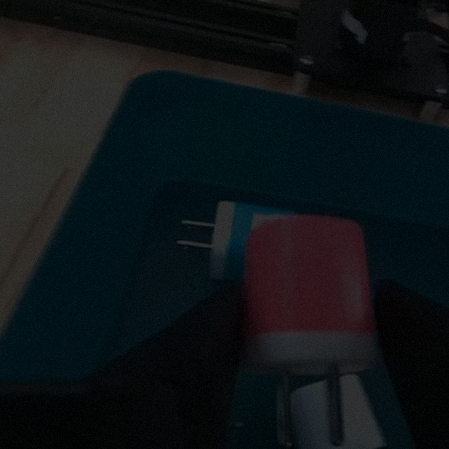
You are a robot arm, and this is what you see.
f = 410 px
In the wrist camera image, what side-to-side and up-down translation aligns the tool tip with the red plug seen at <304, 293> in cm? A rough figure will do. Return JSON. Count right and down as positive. {"right_cm": 0, "down_cm": -1}
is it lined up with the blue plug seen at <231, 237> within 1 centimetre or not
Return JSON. {"estimate": false}
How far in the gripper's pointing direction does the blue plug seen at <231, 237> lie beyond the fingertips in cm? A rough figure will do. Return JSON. {"estimate_cm": 8}
